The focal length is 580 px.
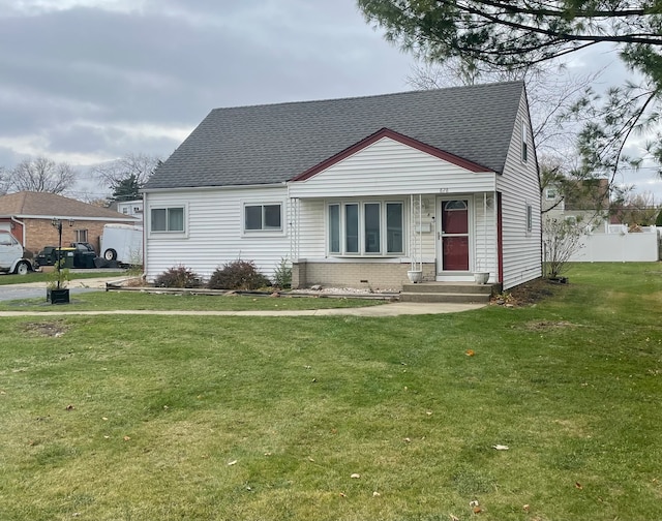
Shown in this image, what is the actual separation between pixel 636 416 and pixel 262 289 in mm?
11781

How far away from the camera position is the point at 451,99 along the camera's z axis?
17.6 meters

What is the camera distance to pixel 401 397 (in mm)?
5816

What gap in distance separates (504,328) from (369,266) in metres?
6.08

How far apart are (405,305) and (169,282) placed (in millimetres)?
7964

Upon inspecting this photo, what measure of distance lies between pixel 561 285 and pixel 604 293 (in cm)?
206

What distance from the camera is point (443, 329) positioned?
961cm

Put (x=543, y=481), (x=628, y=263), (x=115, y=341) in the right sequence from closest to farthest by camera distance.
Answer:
1. (x=543, y=481)
2. (x=115, y=341)
3. (x=628, y=263)

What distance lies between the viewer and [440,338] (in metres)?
8.81

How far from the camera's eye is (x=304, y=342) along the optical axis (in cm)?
838

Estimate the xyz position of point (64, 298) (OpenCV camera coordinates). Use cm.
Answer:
(-621, 88, 1348)

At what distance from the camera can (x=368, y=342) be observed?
843cm

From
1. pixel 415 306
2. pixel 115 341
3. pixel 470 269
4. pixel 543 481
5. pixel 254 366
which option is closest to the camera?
pixel 543 481

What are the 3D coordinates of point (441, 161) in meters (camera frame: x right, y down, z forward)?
(2.73, -2.45, 14.34)

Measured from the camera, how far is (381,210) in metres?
15.6

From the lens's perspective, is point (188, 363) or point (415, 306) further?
point (415, 306)

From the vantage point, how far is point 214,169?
1839 cm

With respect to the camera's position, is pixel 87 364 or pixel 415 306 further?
pixel 415 306

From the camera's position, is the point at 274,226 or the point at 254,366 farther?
the point at 274,226

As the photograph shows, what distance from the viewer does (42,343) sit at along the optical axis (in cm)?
820

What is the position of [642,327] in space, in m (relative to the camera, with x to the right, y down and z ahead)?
(5.51, 1.18, 10.22)

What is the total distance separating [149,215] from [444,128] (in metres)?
9.74

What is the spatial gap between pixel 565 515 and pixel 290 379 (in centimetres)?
354
